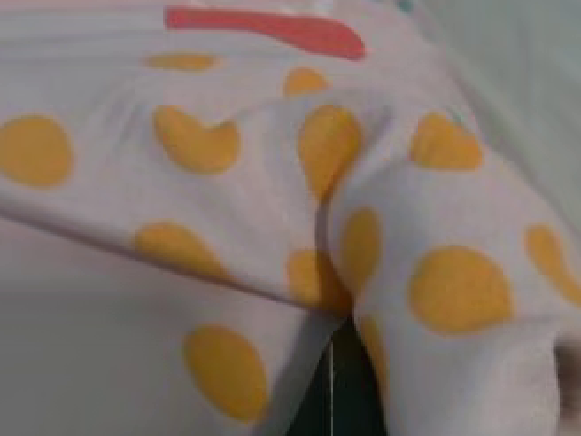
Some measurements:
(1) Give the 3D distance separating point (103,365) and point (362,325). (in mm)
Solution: 36 mm.
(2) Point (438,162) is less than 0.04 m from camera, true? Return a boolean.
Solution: False
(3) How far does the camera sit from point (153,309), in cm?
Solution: 10.2 cm.
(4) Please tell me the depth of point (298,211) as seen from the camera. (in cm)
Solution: 10.6 cm.
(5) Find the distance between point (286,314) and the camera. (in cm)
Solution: 10.2 cm.
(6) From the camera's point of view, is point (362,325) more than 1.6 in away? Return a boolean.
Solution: True
